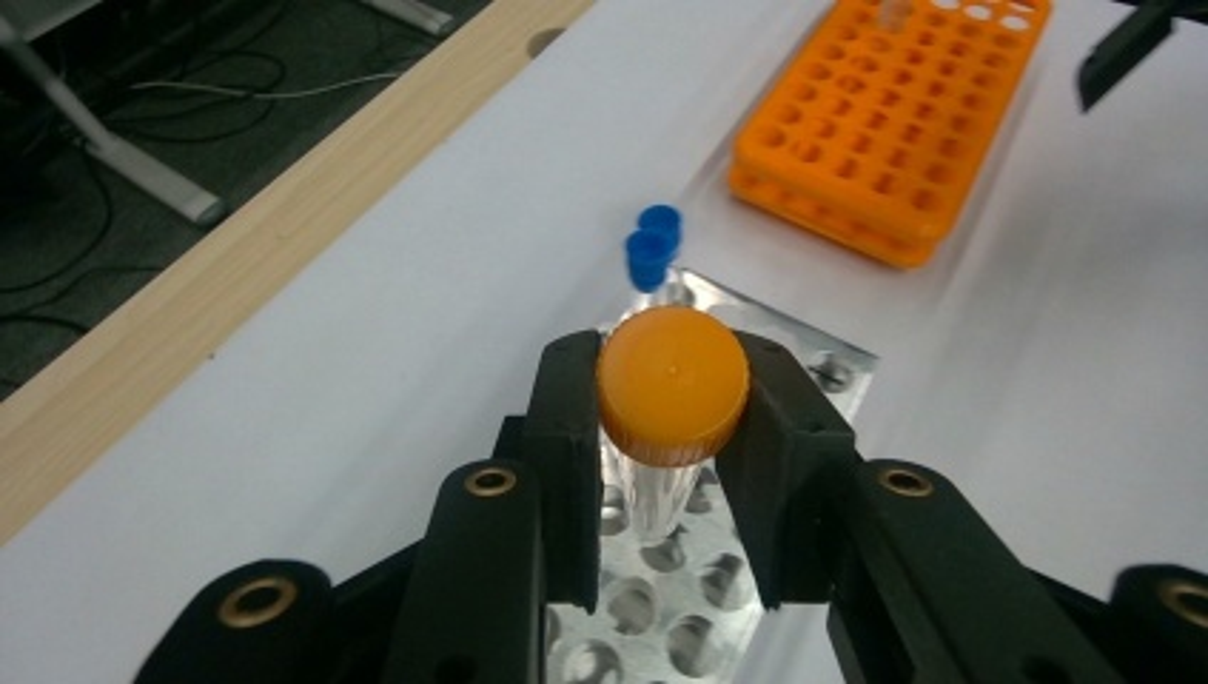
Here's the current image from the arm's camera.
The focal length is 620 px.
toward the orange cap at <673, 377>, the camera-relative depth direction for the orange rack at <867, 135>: closer
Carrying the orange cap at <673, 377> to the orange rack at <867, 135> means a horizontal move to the right in the frame.
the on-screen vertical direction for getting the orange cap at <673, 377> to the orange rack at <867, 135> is up
